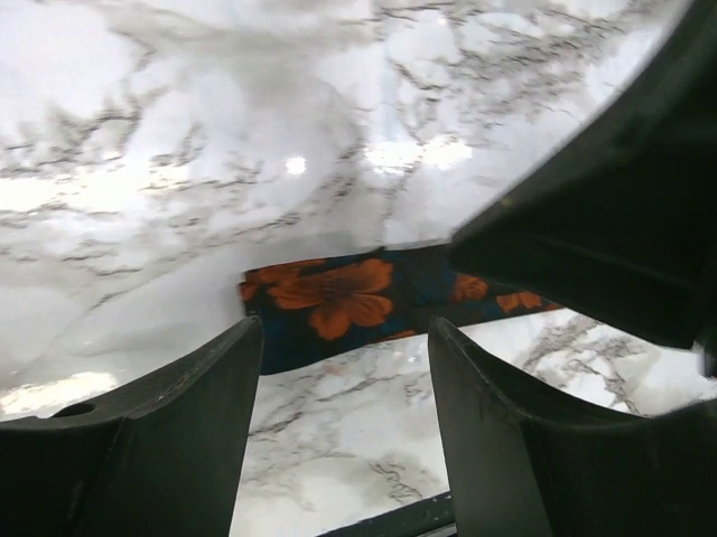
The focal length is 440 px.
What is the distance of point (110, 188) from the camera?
188mm

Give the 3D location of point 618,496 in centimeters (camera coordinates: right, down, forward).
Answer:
(2.7, 2.3, 4.6)

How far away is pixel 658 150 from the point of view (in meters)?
0.10

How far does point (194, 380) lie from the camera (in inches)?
3.66

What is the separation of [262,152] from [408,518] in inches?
8.71

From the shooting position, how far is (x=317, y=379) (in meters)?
0.23

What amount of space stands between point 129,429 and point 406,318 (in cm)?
16.6

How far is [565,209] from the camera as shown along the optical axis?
128 millimetres

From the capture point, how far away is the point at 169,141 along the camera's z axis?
19.5 cm

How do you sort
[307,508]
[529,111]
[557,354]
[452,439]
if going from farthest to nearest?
[557,354] → [529,111] → [307,508] → [452,439]

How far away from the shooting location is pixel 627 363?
0.31m

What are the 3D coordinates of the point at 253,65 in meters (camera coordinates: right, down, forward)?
(-0.050, -0.097, 0.203)

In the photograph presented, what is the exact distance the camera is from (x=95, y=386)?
19.4cm

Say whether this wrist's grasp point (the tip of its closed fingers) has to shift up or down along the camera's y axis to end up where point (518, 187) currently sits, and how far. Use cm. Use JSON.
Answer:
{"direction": "up", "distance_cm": 4.7}

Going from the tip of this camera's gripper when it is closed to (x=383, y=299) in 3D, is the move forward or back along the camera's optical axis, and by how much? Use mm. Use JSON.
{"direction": "forward", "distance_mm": 51}

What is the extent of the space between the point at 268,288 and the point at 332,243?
51 millimetres

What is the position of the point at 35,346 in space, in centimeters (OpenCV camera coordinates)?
(-13.9, 3.1, 18.4)

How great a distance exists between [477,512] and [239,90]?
193 millimetres

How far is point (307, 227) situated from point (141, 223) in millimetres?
75

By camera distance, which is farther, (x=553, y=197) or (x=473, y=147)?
(x=473, y=147)

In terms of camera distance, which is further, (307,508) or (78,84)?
(307,508)

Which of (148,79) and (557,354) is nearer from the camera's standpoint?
(148,79)

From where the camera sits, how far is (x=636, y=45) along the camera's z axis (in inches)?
11.13

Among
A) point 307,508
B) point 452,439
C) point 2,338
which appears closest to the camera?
point 452,439

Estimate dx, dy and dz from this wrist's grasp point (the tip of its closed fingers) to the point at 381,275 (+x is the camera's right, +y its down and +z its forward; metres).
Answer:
(0.015, -0.018, 0.049)

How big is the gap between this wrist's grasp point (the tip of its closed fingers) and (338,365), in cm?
8.9

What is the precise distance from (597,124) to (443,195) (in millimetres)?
125
